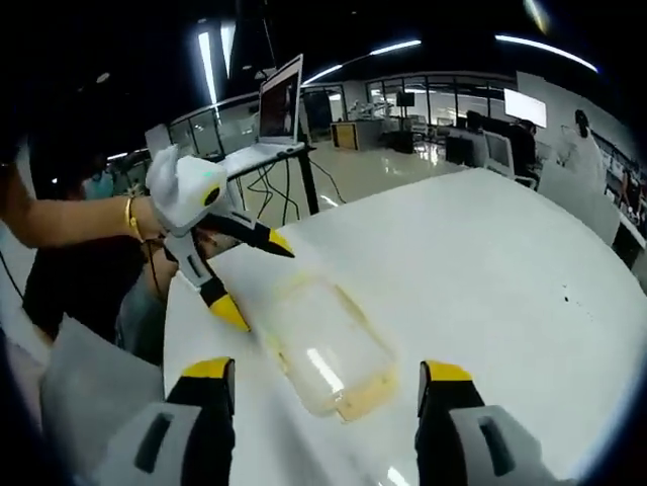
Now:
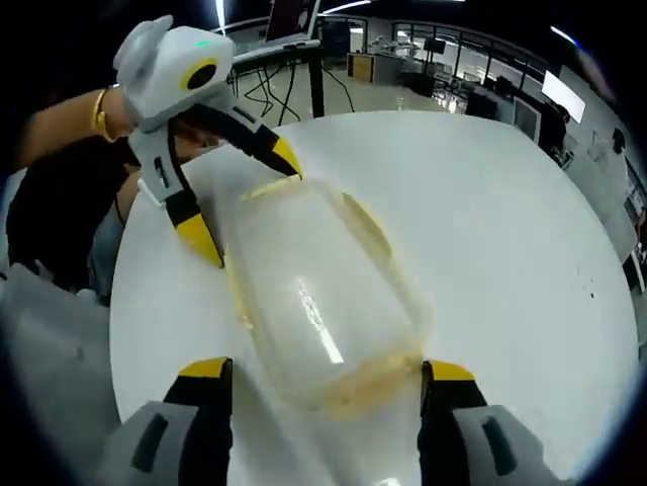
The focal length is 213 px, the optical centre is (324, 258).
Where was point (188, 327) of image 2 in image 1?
[241, 377]
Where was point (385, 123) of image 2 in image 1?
[365, 211]
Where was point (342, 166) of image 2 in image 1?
[334, 260]
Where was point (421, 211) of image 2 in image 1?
[391, 285]
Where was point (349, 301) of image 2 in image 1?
[345, 351]
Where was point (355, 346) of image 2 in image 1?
[351, 376]
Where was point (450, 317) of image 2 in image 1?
[414, 352]
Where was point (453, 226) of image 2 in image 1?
[416, 290]
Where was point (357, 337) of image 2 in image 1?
[352, 371]
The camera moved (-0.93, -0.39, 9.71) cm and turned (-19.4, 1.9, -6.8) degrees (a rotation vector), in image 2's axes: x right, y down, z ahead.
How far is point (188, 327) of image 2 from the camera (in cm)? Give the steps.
Same point in image 1: (241, 377)
Lens distortion: too large to triangulate
Depth ≈ 13.3 cm
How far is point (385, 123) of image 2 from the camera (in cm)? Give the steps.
Same point in image 1: (365, 211)
Lens distortion: too large to triangulate
Depth ≈ 31.0 cm
